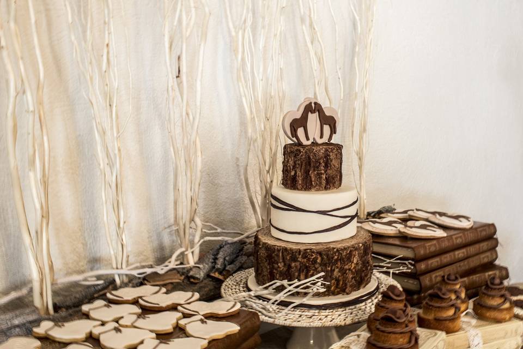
Query: Estimate the distance between the camera and the chocolate frosted cupcake at 494,302. I need it in m. Roughly is fine. Answer in JSON.
Result: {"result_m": 1.6}
Query: hey which is further back, the surface at 218,235 or the horse silhouette cake topper at 310,123
Answer in JSON.
Result: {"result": "surface at 218,235"}
Query: From this vantage point, how far off is the white iced cookie at 65,330 in m? Roughly is fine. Answer in JSON.
Result: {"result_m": 1.4}
Query: Could you check which is nearer to the camera, the brown leather book at 438,258 or the surface at 438,100? Answer in JSON.
Result: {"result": "brown leather book at 438,258"}
Query: Please tell me the depth of the three-tier wedding cake at 315,212 as seen from the camera. I need it in m. Roughly is fine. Answer in JSON.
Result: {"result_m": 1.6}
